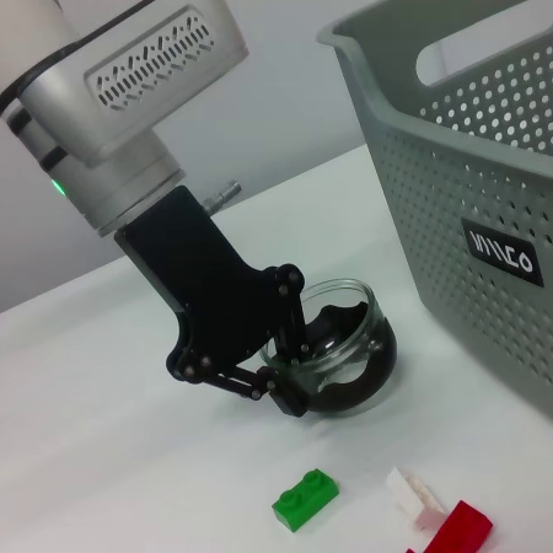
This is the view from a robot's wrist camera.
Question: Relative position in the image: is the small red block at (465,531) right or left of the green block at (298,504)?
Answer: Right

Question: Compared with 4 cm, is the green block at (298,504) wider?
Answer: No

